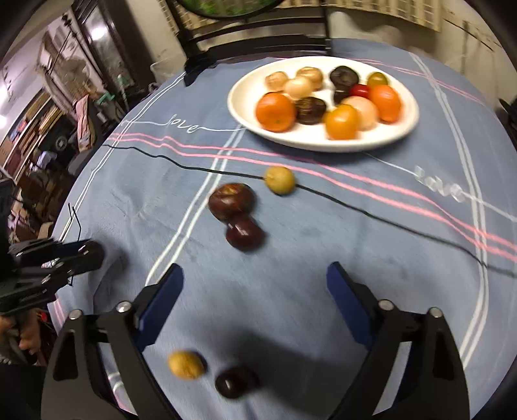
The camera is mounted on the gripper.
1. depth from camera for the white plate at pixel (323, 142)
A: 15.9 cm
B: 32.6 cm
A
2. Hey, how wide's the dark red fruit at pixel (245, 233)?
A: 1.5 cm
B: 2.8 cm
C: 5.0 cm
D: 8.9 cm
B
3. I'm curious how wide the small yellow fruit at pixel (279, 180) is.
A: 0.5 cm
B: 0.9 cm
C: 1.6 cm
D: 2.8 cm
D
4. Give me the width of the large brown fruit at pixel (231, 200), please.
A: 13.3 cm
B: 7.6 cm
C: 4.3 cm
C
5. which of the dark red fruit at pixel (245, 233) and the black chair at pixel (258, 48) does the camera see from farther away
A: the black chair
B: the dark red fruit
A
